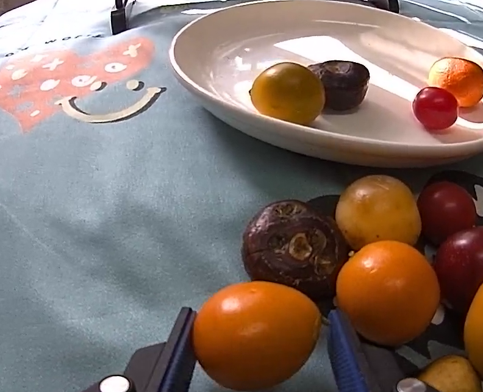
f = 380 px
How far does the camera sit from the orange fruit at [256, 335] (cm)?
Approximately 10.2 centimetres.
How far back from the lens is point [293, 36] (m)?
Point [293, 36] sits about 0.323 metres away.
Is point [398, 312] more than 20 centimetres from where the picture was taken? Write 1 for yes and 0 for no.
0
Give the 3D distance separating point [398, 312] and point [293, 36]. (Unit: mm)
Estimated: 280 millimetres.
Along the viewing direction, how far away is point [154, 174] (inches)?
7.7 inches, roughly.
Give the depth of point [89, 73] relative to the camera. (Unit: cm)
Estimated at 28.3 centimetres.
